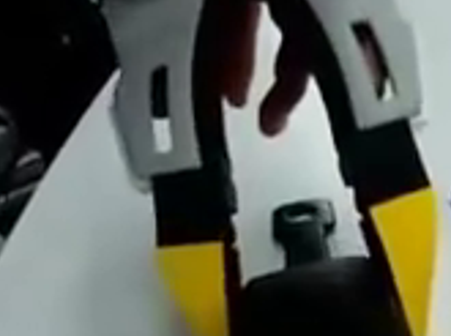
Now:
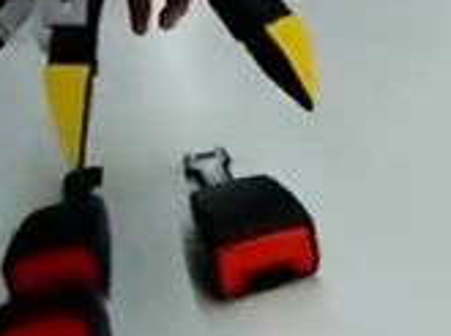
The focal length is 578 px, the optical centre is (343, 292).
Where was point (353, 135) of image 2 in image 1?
out of view
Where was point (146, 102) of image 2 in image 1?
hidden
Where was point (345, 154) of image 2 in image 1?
out of view
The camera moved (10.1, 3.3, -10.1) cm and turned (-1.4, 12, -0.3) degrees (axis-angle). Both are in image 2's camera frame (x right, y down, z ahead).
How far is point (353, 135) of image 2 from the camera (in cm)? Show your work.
Match in image 1: out of view, so can't triangulate
Estimated depth ≈ 38.8 cm
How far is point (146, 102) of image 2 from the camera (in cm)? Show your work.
Match in image 1: hidden, so can't triangulate
Estimated depth ≈ 46.7 cm
